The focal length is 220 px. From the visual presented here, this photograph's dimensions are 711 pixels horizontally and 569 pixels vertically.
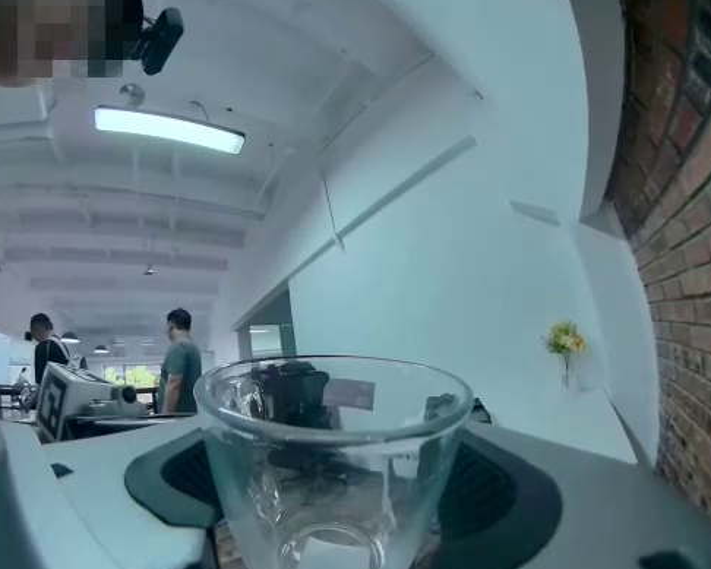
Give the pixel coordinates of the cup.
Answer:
(331, 487)

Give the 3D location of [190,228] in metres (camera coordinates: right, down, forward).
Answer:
(-2.838, -1.018, 3.211)

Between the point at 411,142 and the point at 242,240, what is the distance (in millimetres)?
3613

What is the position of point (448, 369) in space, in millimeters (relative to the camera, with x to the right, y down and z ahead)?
(529, 470, 1149)

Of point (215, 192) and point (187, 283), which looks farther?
point (187, 283)

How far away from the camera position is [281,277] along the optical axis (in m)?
2.575

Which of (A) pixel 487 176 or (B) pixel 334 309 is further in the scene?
(B) pixel 334 309

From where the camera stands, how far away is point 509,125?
2.736 ft

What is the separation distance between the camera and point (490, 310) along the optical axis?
40.39 inches

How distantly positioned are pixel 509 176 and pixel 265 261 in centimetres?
290.1

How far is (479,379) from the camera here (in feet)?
3.339

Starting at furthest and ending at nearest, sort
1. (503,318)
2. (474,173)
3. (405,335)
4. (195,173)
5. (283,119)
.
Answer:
(195,173), (283,119), (405,335), (474,173), (503,318)

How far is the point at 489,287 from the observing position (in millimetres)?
1042

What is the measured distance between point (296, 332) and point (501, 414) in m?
2.023

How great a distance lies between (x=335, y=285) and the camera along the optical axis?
191.3 centimetres

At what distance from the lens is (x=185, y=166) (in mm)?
2060

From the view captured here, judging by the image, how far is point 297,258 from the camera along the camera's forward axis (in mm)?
2309

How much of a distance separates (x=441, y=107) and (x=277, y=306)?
334.6cm
